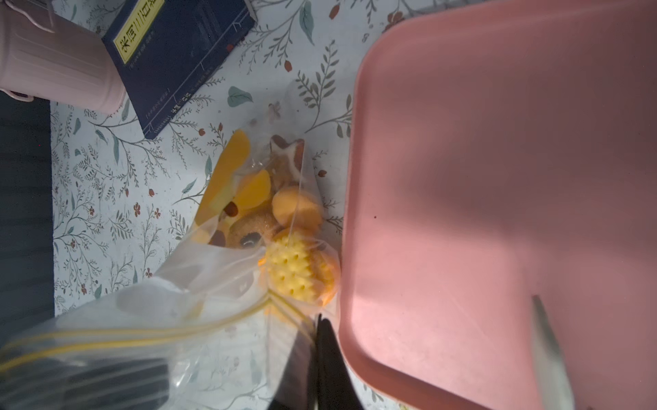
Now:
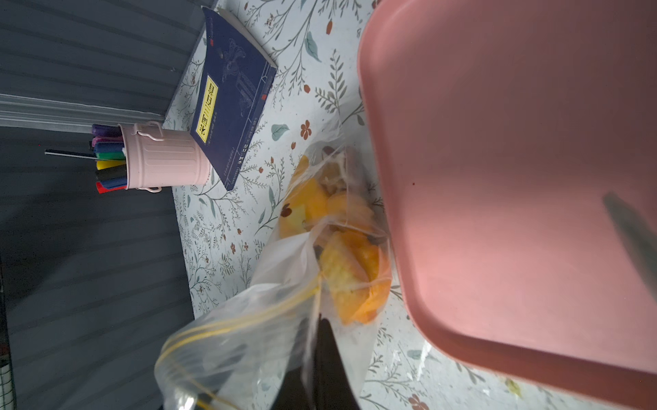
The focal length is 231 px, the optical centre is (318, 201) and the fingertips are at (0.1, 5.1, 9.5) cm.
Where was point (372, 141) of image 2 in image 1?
[350, 161]
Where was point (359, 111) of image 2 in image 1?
[341, 121]
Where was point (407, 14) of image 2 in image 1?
[420, 49]
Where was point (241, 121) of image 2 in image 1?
[189, 61]
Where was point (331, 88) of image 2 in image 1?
[317, 81]
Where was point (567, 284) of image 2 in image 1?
[471, 340]
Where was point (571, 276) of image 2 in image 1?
[476, 335]
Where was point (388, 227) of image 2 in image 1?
[341, 250]
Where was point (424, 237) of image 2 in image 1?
[369, 269]
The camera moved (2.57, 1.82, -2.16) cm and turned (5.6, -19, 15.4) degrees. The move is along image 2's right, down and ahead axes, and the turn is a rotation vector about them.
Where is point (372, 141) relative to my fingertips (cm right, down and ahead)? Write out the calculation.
In image 1: (350, 161)
Lens distortion: small
Without the rotation = (350, 161) rotated by (-5.6, 19, -15.4) degrees = (423, 163)
Parallax in x = 423 − 372 = 51 px
Pixels from centre = 423 − 318 = 105 px
Depth = (focal length × move right − pixels from centre × move ahead) ÷ parallax = (231 × 2.57 − 105 × (-2.16)) ÷ 51 = (593.67 − (-226.8)) ÷ 51 = 820.47 ÷ 51 = 16.1 cm
Right of the camera ≈ 3.8 cm
Down from the camera ≈ -3.9 cm
From the fingertips = (right, down, depth) − fingertips = (3.8, -3.9, 16.1) − (0.1, 5.1, 9.5) = (3.7, -9.0, 6.6) cm
Between the fingers? no
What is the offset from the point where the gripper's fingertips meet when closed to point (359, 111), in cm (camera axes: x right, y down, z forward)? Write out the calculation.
In image 1: (341, 121)
Lens distortion: small
Without the rotation = (341, 121) rotated by (-5.6, 19, -15.4) degrees = (400, 127)
Parallax in x = 400 − 359 = 41 px
Pixels from centre = 400 − 318 = 82 px
Depth = (focal length × move right − pixels from centre × move ahead) ÷ parallax = (231 × 2.57 − 82 × (-2.16)) ÷ 41 = (593.67 − (-177.12)) ÷ 41 = 770.79 ÷ 41 = 18.8 cm
Right of the camera ≈ 3.3 cm
Down from the camera ≈ -6.8 cm
From the fingertips = (right, down, depth) − fingertips = (3.3, -6.8, 18.8) − (0.1, 5.1, 9.5) = (3.2, -11.9, 9.3) cm
Between the fingers? no
